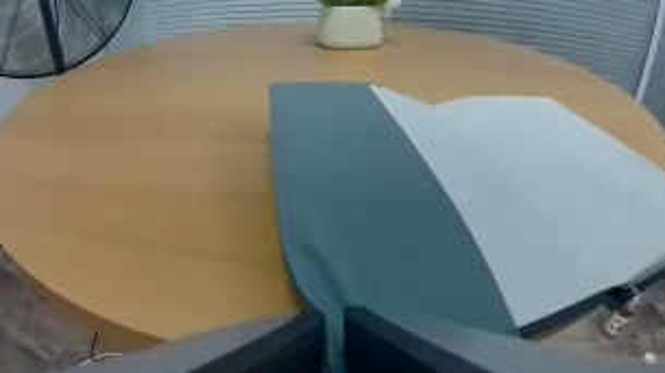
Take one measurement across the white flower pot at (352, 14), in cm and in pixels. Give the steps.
Physical span: about 11.7 cm
Edge pixels: (319, 28), (382, 28)
Span in pixels = 382 - 319 = 63 px
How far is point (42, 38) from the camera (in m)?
0.846
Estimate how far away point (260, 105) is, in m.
0.332
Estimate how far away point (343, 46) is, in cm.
57.4
